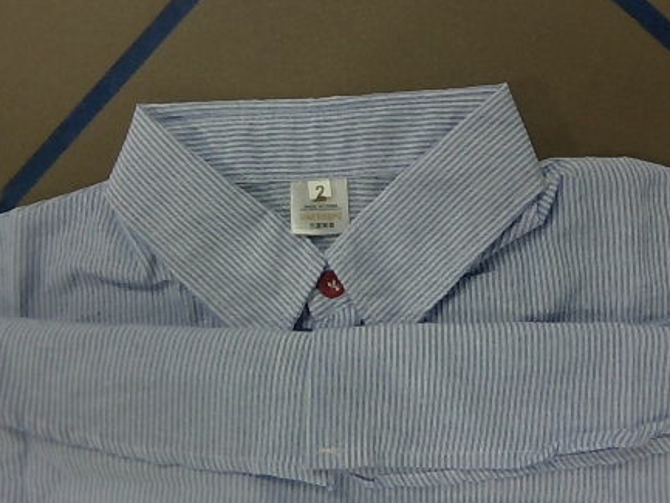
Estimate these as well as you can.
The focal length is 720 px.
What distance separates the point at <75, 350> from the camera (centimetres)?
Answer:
32.9 cm.
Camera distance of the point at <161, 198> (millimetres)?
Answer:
319 mm.
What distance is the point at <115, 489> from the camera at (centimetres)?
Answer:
32.6 cm.
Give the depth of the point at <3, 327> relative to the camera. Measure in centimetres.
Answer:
33.4 cm.
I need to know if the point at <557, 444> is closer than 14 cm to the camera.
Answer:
No.
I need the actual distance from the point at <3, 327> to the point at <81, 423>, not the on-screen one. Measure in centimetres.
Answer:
5.6 cm.
